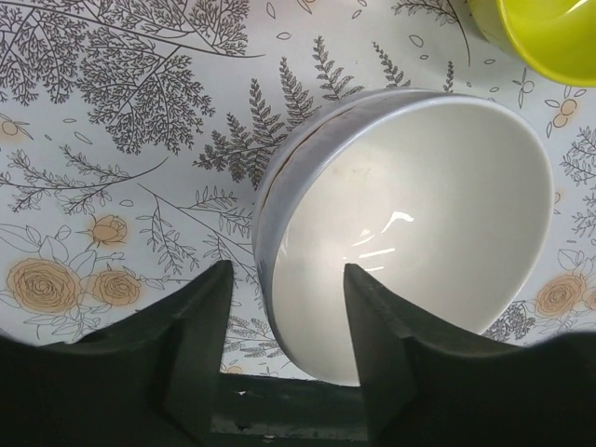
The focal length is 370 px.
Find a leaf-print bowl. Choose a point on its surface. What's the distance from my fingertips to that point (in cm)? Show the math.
Where the fingertips would meet: at (287, 271), depth: about 14.9 cm
Leaf-print bowl: at (423, 186), depth: about 16.9 cm
Forward = object depth - fingertip depth = 16.9 - 14.9 = 2.0 cm
Right of the fingertips: about 6.3 cm
Down from the fingertips: about -3.7 cm
Straight-line distance = sqrt(forward^2 + right^2 + down^2) = sqrt(2.0^2 + 6.3^2 + (-3.7)^2) = 7.6 cm
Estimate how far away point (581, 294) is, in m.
0.278
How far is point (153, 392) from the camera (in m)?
0.069
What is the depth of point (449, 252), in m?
0.172
